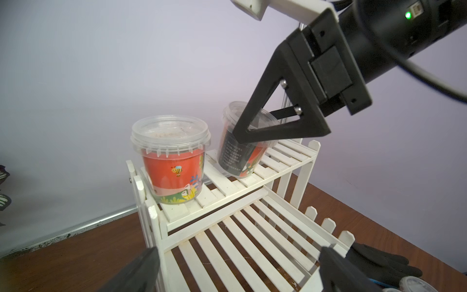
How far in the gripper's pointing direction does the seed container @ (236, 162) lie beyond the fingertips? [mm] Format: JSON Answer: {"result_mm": 103}
